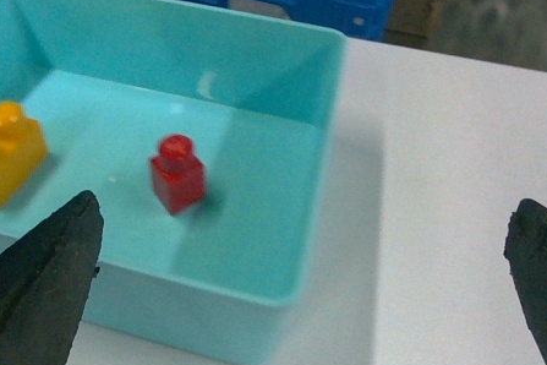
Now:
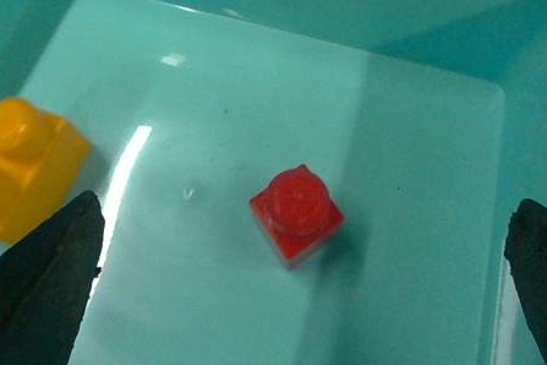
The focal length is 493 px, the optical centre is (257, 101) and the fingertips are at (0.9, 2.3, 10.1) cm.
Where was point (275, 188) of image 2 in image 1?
[162, 142]
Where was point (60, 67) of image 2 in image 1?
[31, 113]
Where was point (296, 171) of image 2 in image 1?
[176, 136]
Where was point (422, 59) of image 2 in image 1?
[266, 110]
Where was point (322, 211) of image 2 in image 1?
[190, 156]
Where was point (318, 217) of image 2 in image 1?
[188, 159]
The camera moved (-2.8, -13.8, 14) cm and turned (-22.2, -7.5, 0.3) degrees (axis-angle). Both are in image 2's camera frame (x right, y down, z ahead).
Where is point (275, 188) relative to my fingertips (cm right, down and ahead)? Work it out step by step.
In image 1: (162, 142)
Lens distortion: small
Without the rotation = (162, 142) rotated by (22.2, 7.5, -0.3) degrees = (225, -53)
Parallax in y = -53 − 188 = -241 px
Pixels from centre = -53 − 101 = -154 px
Depth = (focal length × move down − pixels from centre × move ahead) ÷ parallax = (493 × (-13.8) − (-154) × 14) ÷ (-241) = (-6803.4 − (-2156)) ÷ (-241) = -4647.4 ÷ (-241) = 19.3 cm
Right of the camera = (x − centre x) × depth ÷ focal length = (275 − 257) × 19.3 ÷ 493 = 0.7 cm
Down from the camera = (y − centre y) × depth ÷ focal length = (188 − 101) × 19.3 ÷ 493 = 3.4 cm
Offset = (right, down, depth) − fingertips = (0.7, 3.4, 19.3) − (0.9, 2.3, 10.1) = (-0.2, 1.1, 9.2) cm
Is that point where the fingertips would close? no
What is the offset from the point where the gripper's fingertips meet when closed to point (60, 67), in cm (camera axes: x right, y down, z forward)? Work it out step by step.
In image 1: (31, 113)
Lens distortion: small
Without the rotation = (31, 113) rotated by (22.2, 7.5, -0.3) degrees = (93, -81)
Parallax in y = -81 − 67 = -148 px
Pixels from centre = -81 − 101 = -182 px
Depth = (focal length × move down − pixels from centre × move ahead) ÷ parallax = (493 × (-13.8) − (-182) × 14) ÷ (-148) = (-6803.4 − (-2548)) ÷ (-148) = -4255.4 ÷ (-148) = 28.8 cm
Right of the camera = (x − centre x) × depth ÷ focal length = (60 − 257) × 28.8 ÷ 493 = -11.5 cm
Down from the camera = (y − centre y) × depth ÷ focal length = (67 − 101) × 28.8 ÷ 493 = -2.0 cm
Offset = (right, down, depth) − fingertips = (-11.5, -2.0, 28.8) − (0.9, 2.3, 10.1) = (-12.4, -4.3, 18.7) cm
Is that point where the fingertips would close? no
